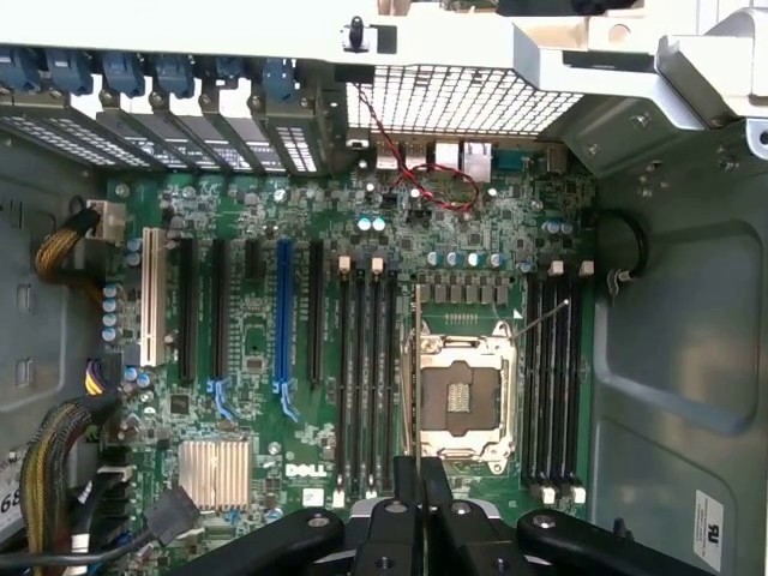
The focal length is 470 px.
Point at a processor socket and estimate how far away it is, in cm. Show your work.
Location: (468, 372)
Endpoints: (468, 337), (468, 460)
Size in pixels = 460 − 337 = 123 px
True size ≈ 8.1 cm
Depth = focal length × true size ÷ size in pixels = 470 × 8.1 ÷ 123 = 31.0 cm
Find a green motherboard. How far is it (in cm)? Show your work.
Location: (273, 401)
Endpoints: (124, 375), (590, 351)
Size in pixels = √((590 − 124)² + (375 − 351)²) = 467 px
True size ≈ 30.6 cm
Depth = focal length × true size ÷ size in pixels = 470 × 30.6 ÷ 467 = 30.8 cm
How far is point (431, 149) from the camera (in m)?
0.300
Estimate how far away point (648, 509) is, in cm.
25.8
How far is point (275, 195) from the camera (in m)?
0.307
